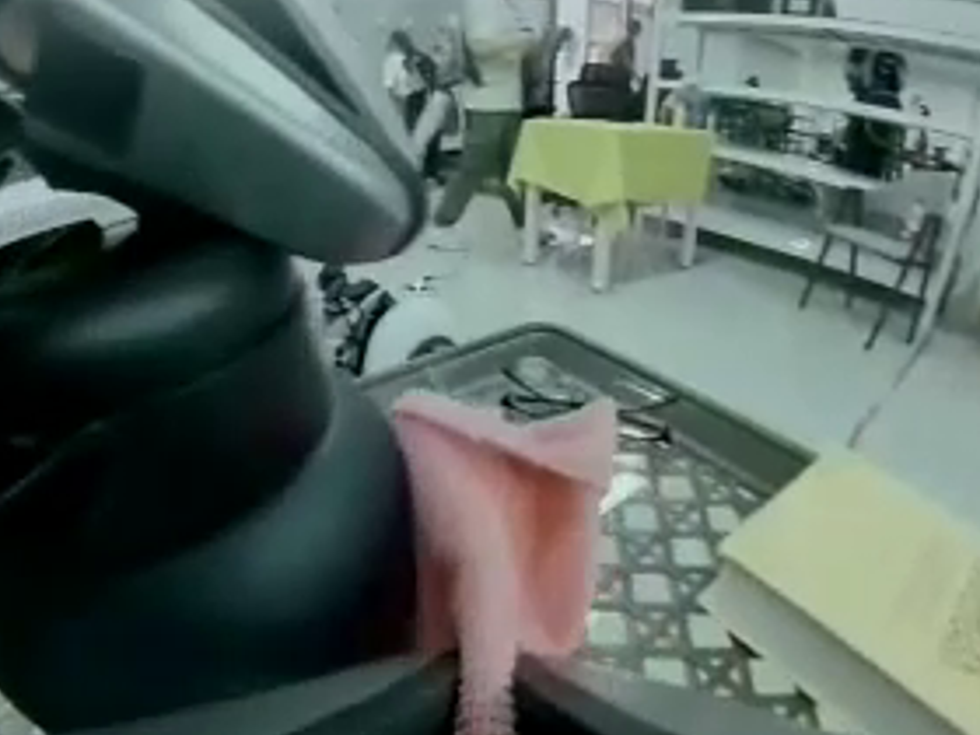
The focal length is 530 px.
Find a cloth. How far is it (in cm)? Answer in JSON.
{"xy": [607, 169], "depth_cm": 209.9}
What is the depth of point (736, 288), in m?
2.554
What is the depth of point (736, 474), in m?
0.391
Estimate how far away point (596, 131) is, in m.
2.100
